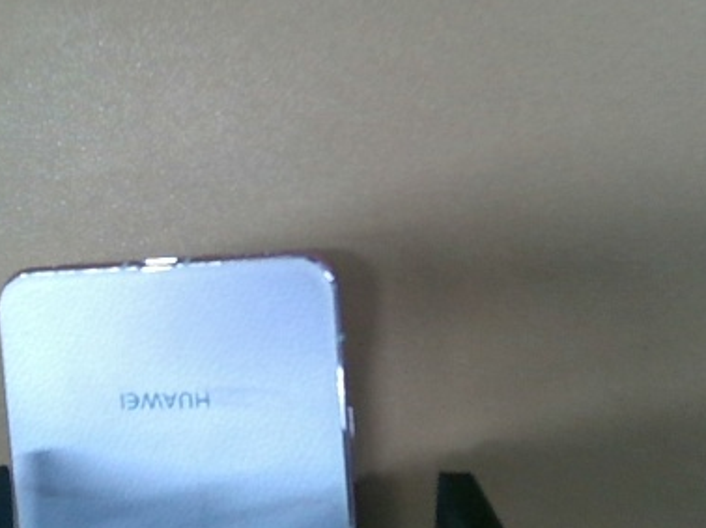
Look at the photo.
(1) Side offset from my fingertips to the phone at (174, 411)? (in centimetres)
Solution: I need to move sideways to line up with the phone at (174, 411), and the move is 1.2 centimetres left.
